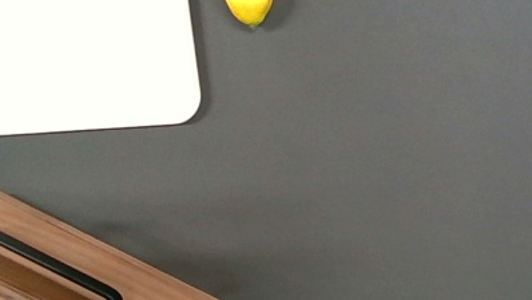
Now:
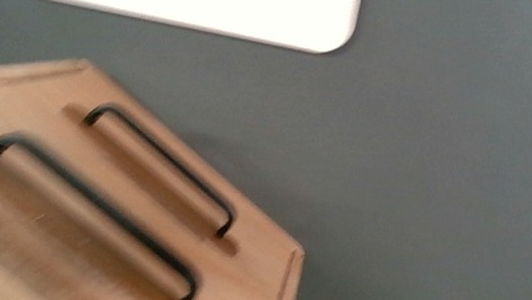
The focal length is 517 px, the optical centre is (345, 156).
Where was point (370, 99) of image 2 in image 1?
[242, 152]
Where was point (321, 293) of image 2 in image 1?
out of view
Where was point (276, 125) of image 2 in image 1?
[166, 198]
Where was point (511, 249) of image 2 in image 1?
[424, 257]
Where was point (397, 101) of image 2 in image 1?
[266, 147]
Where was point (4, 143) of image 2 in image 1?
out of view
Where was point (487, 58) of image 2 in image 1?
[335, 84]
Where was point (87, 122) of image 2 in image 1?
out of view
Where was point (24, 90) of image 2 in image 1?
out of view
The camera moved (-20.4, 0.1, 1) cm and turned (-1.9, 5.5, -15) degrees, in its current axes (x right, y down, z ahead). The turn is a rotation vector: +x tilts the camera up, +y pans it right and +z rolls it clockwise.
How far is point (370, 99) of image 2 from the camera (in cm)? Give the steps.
Match in image 1: (242, 152)
Lens distortion: small
With the camera's turn undone = (242, 152) rotated by (1.9, -5.5, 15) degrees = (197, 101)
Parallax in x = 197 − 370 = -173 px
Pixels from centre = 197 − 345 = -148 px
Depth = (focal length × move right − pixels from centre × move ahead) / parallax = (517 × (-20.4) − (-148) × 1) / (-173) = (-10546.8 − (-148)) / (-173) = -10398.8 / (-173) = 60.1 cm
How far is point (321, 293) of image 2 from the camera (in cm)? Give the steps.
Match in image 1: out of view, so can't triangulate
Depth by eye ≈ 66.3 cm
